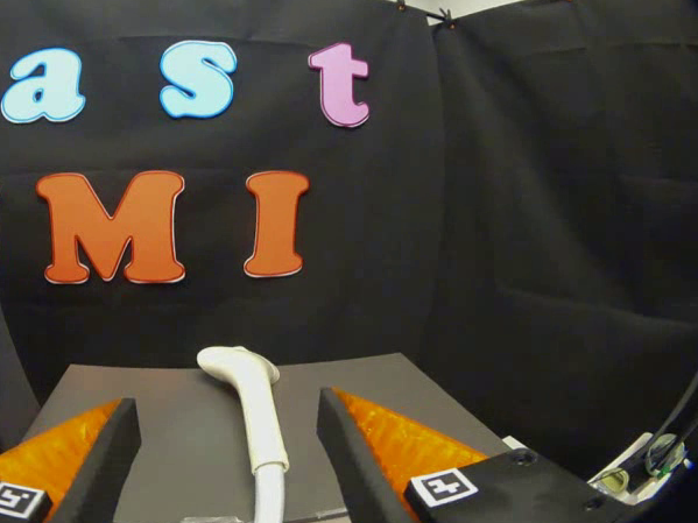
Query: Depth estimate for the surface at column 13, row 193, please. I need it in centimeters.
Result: Roughly 67.9 centimeters
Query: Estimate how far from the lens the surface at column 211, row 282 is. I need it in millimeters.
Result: Roughly 1023 millimeters
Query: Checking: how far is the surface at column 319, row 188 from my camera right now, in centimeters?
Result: Roughly 111.2 centimeters
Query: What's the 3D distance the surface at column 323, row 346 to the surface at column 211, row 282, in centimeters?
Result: Roughly 46.5 centimeters
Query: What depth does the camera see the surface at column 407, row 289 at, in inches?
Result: Roughly 51.4 inches
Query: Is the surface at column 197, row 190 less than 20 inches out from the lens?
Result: No
